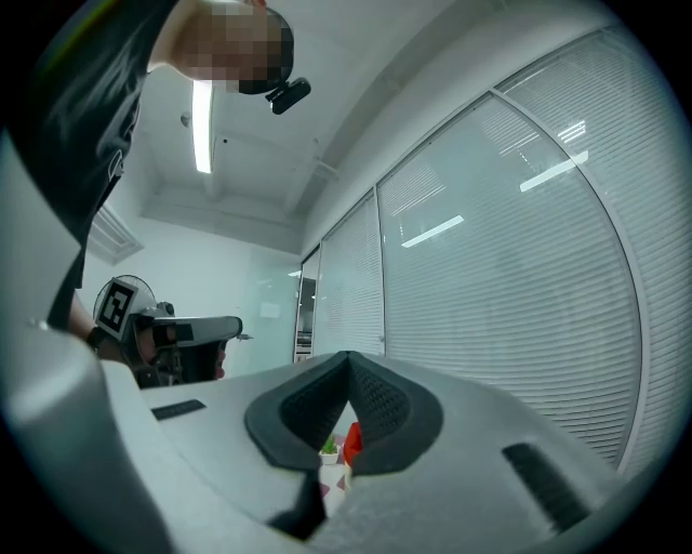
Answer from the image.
Measured in 3D, the distance from the surface at x=384, y=144 to the surface at x=285, y=209 is 2.11 m.
The surface at x=221, y=279 sits deeper in the scene than the surface at x=384, y=144, by 0.71 m.
Looking through the camera, the surface at x=285, y=209 is about 2.75 m away.
In the depth comparison of the surface at x=362, y=350 and the surface at x=292, y=319, the closer one is the surface at x=362, y=350.
In the comparison between the surface at x=356, y=292 and the surface at x=254, y=303, the closer to the camera is the surface at x=356, y=292.
A string stretched from the surface at x=362, y=350 to the surface at x=221, y=279 would measure 2.12 m.
